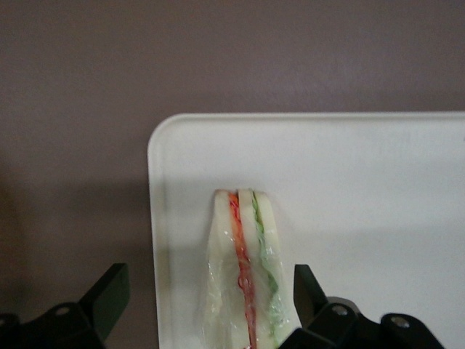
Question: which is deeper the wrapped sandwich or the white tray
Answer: The more distant is the white tray.

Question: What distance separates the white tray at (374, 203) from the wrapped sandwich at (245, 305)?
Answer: About 15.1 centimetres, straight-line.

